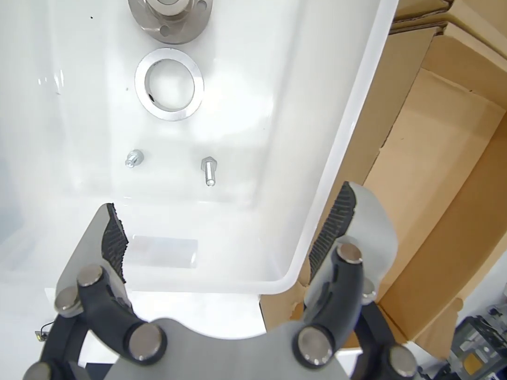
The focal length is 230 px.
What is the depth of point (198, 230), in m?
0.24
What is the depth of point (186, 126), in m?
0.19
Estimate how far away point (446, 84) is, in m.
0.20
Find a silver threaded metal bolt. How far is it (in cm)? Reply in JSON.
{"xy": [209, 164], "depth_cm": 20.5}
